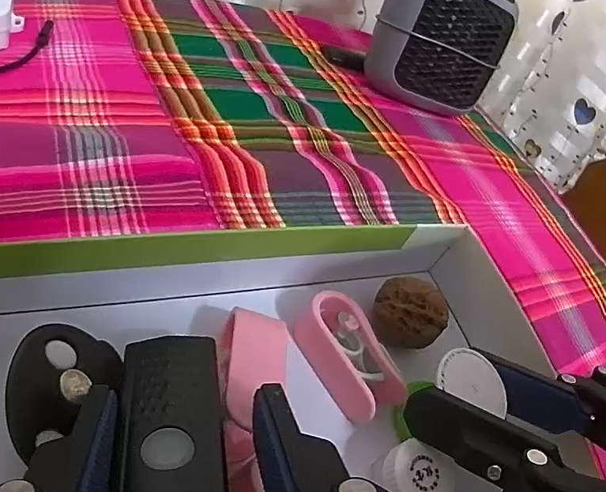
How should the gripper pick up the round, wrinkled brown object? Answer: Grip gently around its sides
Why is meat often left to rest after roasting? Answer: To keep it juicy
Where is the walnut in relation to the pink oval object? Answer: The walnut is right next to the pink oval object, inside the box.
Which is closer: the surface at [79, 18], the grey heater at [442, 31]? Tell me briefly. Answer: The surface at [79, 18], I think.
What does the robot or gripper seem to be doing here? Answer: Picking items from a box
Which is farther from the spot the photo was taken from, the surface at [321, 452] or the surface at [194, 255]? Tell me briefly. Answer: The surface at [194, 255] is farther.
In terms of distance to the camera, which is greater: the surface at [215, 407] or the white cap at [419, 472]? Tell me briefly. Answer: The more distant is the white cap at [419, 472].
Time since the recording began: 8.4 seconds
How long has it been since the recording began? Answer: 8.4 seconds
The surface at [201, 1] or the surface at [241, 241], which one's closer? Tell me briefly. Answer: That would be the surface at [241, 241].
